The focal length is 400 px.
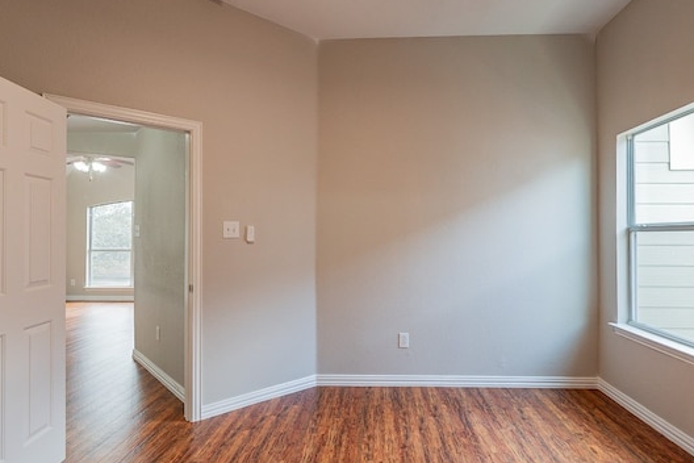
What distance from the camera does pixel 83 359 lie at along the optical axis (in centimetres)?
432

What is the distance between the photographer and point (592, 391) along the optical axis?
3.25m

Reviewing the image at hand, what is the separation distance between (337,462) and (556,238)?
245 centimetres

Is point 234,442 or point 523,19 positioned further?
point 523,19

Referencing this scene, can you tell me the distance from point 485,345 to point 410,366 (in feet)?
2.16

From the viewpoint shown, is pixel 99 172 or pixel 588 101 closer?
pixel 588 101

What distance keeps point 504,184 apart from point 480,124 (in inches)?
21.6

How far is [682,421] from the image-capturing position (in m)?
2.37

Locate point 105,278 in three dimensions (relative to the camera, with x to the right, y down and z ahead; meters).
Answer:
(-5.26, 1.03, 8.89)

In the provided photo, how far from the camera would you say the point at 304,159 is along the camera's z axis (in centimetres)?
340

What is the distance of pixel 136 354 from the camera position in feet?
14.2

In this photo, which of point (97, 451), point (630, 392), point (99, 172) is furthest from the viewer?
point (99, 172)

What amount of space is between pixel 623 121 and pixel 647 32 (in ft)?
1.94

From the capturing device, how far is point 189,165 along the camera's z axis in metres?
2.83

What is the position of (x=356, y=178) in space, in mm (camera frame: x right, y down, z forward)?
(87, -452, 3447)

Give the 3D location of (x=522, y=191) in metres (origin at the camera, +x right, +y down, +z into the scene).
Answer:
(1.48, -0.33, 3.36)

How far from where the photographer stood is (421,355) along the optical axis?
11.2ft

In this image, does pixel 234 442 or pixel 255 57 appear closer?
pixel 234 442

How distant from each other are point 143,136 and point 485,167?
3437 mm

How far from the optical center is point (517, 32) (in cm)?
334

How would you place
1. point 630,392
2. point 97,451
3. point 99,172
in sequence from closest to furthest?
1. point 97,451
2. point 630,392
3. point 99,172

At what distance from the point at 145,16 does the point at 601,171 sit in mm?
3550

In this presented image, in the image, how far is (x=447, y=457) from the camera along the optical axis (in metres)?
2.28
